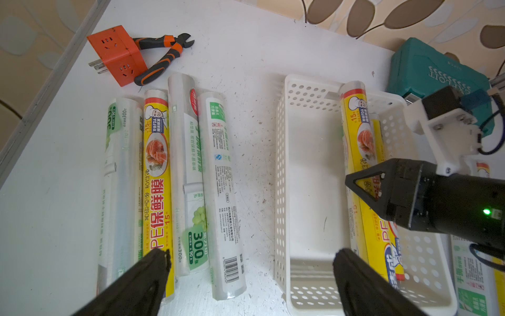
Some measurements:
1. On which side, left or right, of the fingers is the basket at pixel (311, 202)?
Right.
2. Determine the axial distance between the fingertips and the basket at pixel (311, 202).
About 20.4 cm.
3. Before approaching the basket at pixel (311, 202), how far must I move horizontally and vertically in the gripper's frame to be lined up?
Right by 11.5 cm and down by 13.8 cm.
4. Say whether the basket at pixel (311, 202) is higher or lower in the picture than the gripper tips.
Higher.
